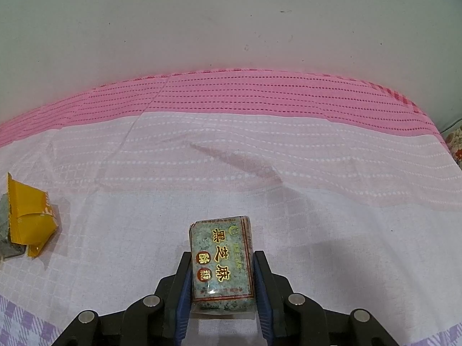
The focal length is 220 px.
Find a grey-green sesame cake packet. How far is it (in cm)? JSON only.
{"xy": [222, 264], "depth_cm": 10.3}
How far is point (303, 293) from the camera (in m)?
0.11
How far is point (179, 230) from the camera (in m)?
0.14
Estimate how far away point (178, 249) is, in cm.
13.1
